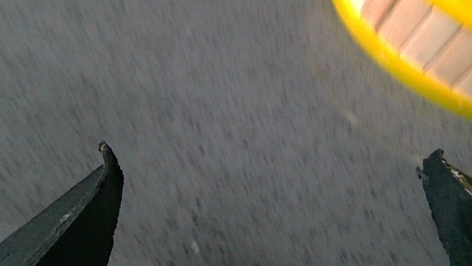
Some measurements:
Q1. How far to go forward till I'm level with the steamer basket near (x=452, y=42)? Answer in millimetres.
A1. 103 mm

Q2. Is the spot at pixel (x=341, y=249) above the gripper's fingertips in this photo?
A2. no

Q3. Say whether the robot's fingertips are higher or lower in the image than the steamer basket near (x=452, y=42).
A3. lower

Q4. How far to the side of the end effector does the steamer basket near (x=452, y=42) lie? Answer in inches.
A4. right 4.2 in

